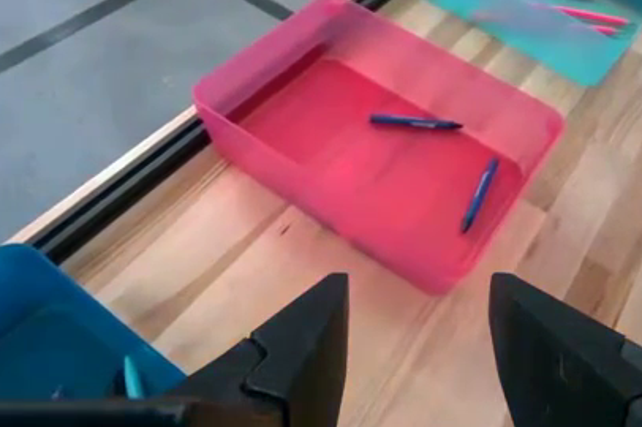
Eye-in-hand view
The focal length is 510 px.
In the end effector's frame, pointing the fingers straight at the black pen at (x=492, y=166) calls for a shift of 9.1 centimetres right and 6.8 centimetres down.
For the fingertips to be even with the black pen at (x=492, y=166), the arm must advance 36.1 centimetres.
